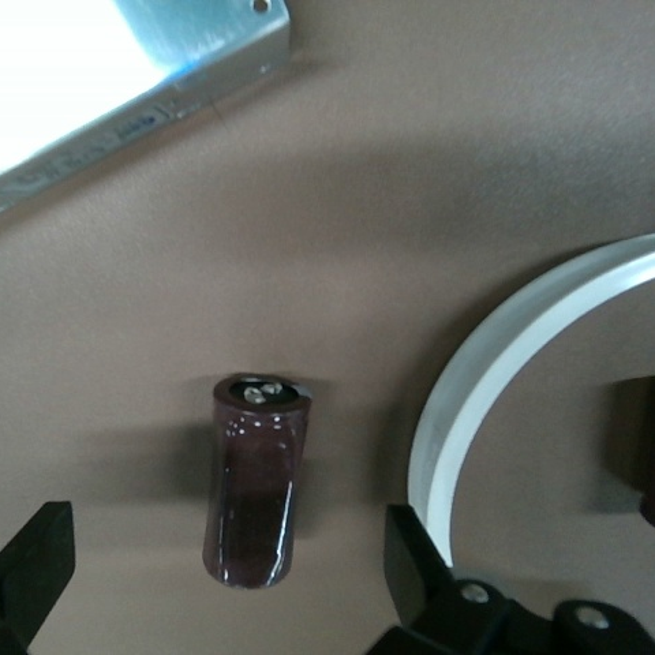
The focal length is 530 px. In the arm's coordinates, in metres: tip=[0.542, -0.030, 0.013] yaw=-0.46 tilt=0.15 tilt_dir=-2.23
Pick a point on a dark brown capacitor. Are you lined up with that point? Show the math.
Dark brown capacitor: pixel (259, 479)
Going straight down, the gripper lands at: (229, 533)
Offset right in the image ≈ 0.011 m
Offset up in the image ≈ 0.021 m
Image right, in the arm's axes = (cos(yaw), sin(yaw)) = (cos(-0.46), sin(-0.46)) = (0.896, -0.444)
Image up, in the arm's axes = (-sin(yaw), cos(yaw)) = (0.444, 0.896)
Move = offset right × image right + offset up × image up = 0.011 × (0.896, -0.444) + 0.021 × (0.444, 0.896) = (0.019, 0.014) m
Target = tip + move = (0.542, -0.030) + (0.019, 0.014) = (0.561, -0.016) m
Length of the move = √(0.019² + 0.014²) = 0.024 m
Lined up (within 0.02 m)? 0.024 ≥ 0.02, so no
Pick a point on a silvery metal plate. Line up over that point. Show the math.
Silvery metal plate: pixel (26, 109)
Going straight down, the gripper lands at: (229, 533)
Offset right in the image ≈ -0.040 m
Offset up in the image ≈ 0.121 m
Image right, in the arm's axes = (cos(yaw), sin(yaw)) = (cos(-0.46), sin(-0.46)) = (0.896, -0.444)
Image up, in the arm's axes = (-sin(yaw), cos(yaw)) = (0.444, 0.896)
Move = offset right × image right + offset up × image up = -0.040 × (0.896, -0.444) + 0.121 × (0.444, 0.896) = (0.018, 0.126) m
Target = tip + move = (0.542, -0.030) + (0.018, 0.126) = (0.560, 0.096) m
Length of the move = √(0.018² + 0.126²) = 0.127 m
Lined up before the move (within 0.02 m)? 0.127 ≥ 0.02, so no
